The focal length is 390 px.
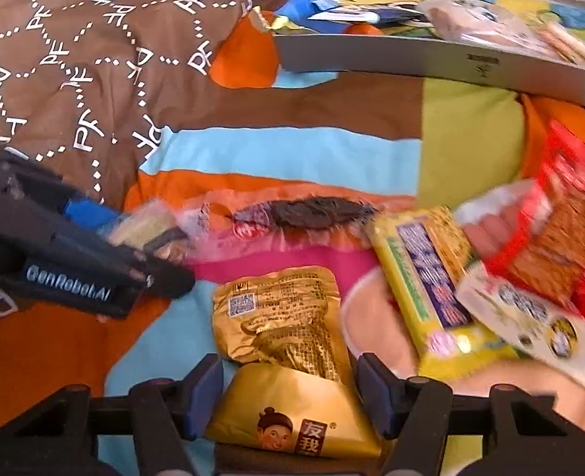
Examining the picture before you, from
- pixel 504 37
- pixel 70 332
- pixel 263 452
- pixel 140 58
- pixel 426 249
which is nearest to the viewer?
pixel 263 452

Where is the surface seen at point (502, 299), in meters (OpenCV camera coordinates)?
(0.102, 0.028, 0.169)

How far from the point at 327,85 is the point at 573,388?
270 millimetres

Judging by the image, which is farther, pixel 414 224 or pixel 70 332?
pixel 414 224

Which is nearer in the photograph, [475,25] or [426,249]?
[426,249]

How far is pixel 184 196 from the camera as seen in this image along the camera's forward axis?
25.1cm

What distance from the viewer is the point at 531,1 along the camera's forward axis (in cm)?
35.9

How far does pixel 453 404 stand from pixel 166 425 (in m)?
0.066

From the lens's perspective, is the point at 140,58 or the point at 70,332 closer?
the point at 70,332

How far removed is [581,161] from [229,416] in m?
0.256

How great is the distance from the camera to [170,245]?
0.202 m

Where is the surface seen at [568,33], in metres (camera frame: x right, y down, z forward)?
(0.220, -0.171, 0.226)

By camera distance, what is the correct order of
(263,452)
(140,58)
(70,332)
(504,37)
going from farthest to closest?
(140,58), (504,37), (70,332), (263,452)

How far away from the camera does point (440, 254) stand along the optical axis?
19.8 cm

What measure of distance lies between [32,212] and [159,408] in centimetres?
9.4

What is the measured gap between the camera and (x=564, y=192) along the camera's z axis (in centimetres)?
19.5

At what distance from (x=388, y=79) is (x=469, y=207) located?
0.398 ft

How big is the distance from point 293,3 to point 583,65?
26.0cm

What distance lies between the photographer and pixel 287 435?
10.9cm

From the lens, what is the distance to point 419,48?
256 millimetres

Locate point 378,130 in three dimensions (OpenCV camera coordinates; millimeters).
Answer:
(58, -73, 255)

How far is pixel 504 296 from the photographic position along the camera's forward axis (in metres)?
0.170

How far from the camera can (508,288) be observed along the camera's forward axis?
17.3 centimetres
